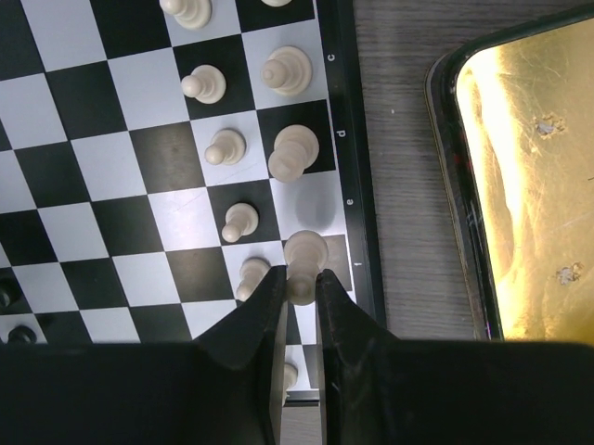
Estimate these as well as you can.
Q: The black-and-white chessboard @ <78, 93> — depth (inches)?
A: 7.4 inches
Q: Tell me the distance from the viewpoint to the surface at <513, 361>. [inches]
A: 1.3 inches
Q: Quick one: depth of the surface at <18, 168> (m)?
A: 0.207 meters
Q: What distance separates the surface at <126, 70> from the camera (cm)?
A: 18.2 centimeters
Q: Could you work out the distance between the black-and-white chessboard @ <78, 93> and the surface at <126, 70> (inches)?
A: 1.1 inches
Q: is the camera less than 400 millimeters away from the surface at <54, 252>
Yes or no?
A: Yes
